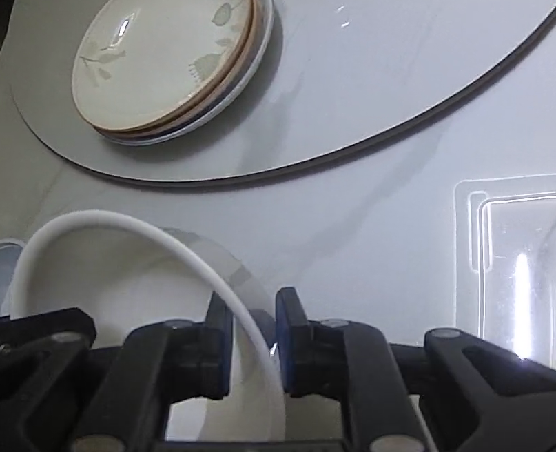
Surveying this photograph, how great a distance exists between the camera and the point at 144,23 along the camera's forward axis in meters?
0.447

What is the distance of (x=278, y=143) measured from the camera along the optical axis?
0.388 m

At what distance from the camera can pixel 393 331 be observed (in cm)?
33.4

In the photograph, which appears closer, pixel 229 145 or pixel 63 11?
pixel 229 145

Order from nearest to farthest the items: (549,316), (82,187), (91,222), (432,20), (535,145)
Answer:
(91,222), (549,316), (535,145), (432,20), (82,187)

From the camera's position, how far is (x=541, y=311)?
30.0cm

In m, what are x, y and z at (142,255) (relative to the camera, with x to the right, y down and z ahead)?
(-0.046, 0.011, 0.171)

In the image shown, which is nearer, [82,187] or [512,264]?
[512,264]

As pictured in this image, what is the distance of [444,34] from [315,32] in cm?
10.9

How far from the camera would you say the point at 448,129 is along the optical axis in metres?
0.360

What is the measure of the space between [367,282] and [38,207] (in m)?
0.359

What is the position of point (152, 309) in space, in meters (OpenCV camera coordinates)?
(-0.044, 0.030, 0.178)

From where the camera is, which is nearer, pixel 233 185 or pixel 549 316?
pixel 549 316

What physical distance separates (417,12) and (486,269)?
207 mm

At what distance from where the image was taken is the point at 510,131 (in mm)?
340

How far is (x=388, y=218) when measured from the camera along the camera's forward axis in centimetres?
35.9

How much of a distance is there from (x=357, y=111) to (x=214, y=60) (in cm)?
12.7

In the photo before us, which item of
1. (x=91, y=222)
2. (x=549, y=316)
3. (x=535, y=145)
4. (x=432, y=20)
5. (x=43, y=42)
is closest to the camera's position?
(x=91, y=222)

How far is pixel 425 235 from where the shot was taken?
346mm

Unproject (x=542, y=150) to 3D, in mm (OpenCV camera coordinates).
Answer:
(189, -50, 328)

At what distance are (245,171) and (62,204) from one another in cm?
22.1

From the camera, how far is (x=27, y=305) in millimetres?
165

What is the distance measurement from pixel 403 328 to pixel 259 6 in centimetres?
26.4
